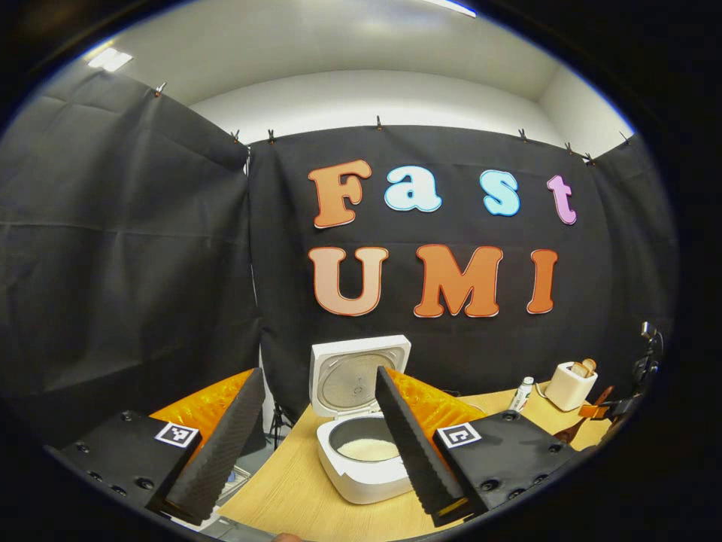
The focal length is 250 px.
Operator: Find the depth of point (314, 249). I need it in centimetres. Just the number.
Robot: 101.0
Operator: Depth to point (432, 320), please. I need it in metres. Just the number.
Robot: 0.915
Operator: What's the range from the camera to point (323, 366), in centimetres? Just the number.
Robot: 43.7
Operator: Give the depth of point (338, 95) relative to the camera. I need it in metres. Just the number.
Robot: 1.042
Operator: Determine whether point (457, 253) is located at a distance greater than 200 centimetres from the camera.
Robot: no
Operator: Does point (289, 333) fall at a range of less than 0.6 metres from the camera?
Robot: no
